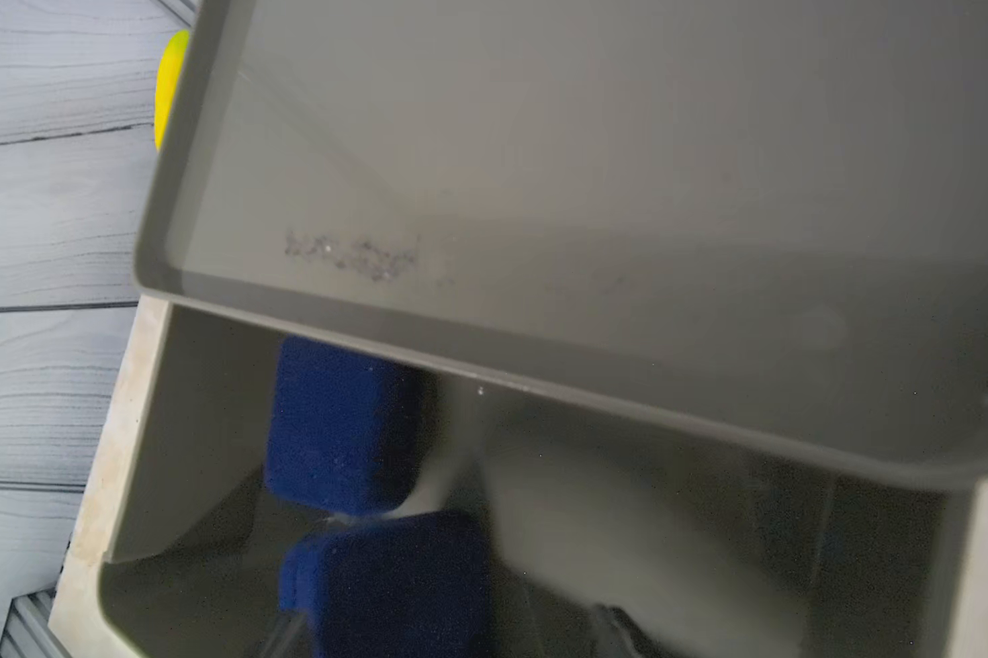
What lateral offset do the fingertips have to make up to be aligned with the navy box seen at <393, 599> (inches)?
0.6 inches left
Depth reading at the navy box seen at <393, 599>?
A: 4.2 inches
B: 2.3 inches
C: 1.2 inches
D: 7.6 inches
A
